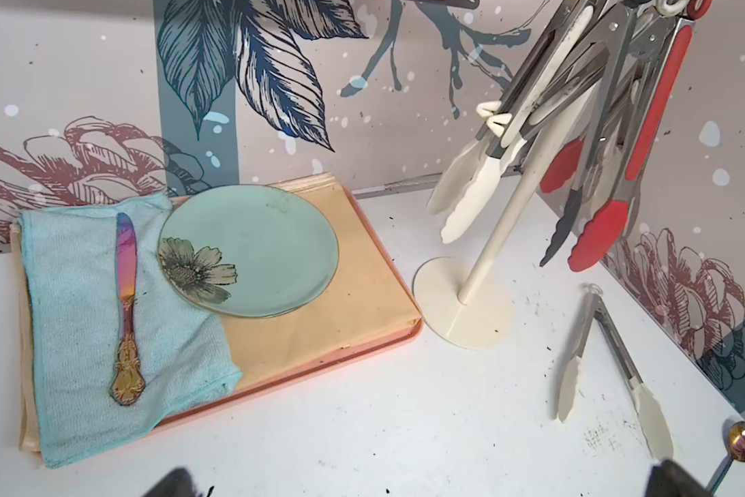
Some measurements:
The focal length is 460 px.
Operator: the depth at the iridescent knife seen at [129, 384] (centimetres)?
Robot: 40.5 centimetres
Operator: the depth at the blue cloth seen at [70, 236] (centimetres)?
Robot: 47.6 centimetres
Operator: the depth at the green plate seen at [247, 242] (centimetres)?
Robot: 55.5 centimetres
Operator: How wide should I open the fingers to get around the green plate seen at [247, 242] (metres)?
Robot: 0.197 metres
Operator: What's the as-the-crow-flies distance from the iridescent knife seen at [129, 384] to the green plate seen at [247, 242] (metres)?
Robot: 0.194 metres
